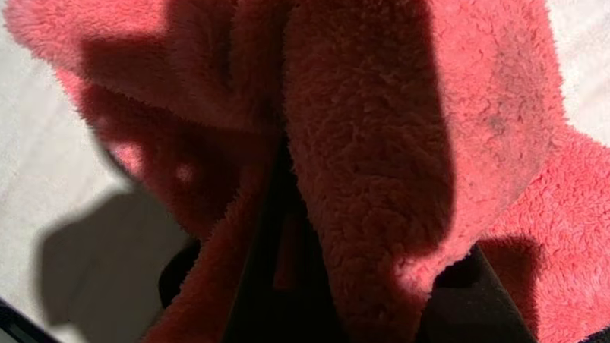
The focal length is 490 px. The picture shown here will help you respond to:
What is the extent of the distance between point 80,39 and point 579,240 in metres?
0.126

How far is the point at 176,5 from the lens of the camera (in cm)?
10.7

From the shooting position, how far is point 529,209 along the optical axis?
0.119 meters

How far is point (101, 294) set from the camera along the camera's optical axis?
0.483 ft

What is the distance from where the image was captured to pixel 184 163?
128mm

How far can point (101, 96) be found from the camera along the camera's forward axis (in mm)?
124

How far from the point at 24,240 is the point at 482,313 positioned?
12.8cm

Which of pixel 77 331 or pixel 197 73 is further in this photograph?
pixel 77 331

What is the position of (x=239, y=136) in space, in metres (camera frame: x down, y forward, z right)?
(-0.009, 0.122, -0.016)

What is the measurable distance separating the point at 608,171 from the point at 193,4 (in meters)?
0.109

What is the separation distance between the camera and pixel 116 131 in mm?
126

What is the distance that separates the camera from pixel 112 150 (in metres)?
0.129

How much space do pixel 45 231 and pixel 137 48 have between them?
0.068 meters

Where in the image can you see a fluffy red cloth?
[433, 73]

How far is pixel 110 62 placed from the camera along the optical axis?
0.363ft

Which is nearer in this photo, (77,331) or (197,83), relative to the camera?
(197,83)

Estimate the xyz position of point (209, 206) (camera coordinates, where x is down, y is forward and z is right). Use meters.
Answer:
(0.009, 0.129, -0.025)

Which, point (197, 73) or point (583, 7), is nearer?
point (197, 73)
